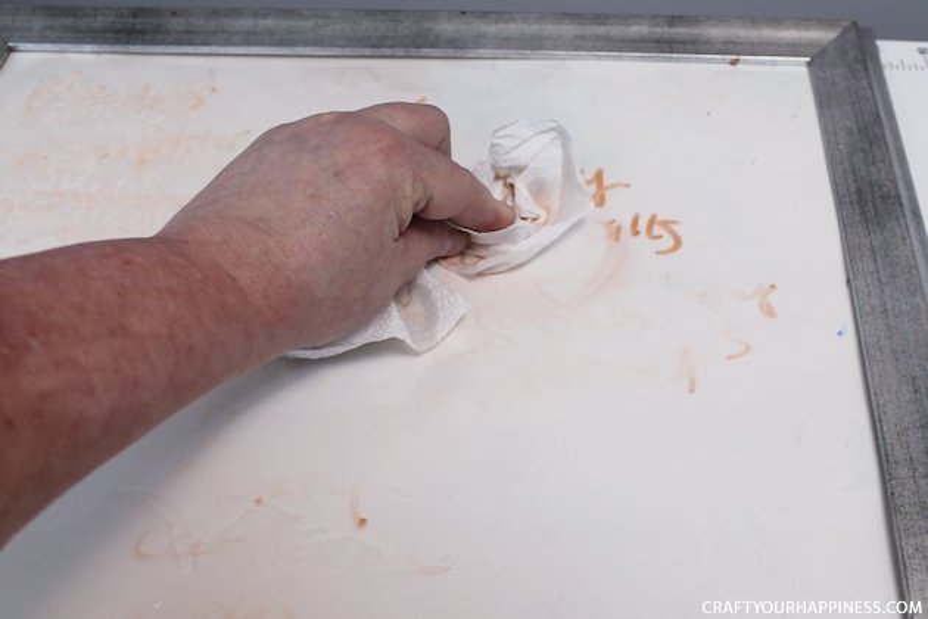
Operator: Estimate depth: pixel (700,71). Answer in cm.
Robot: 75.3 cm
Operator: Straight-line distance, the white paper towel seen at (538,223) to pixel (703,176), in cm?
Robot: 10.2 cm
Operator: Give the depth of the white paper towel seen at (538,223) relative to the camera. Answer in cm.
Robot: 67.6 cm
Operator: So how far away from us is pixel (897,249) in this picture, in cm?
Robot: 65.6 cm
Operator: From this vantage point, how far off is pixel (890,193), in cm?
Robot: 67.9 cm
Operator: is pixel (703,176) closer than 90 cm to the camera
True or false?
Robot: true
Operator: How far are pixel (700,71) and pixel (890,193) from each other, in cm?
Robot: 14.1 cm
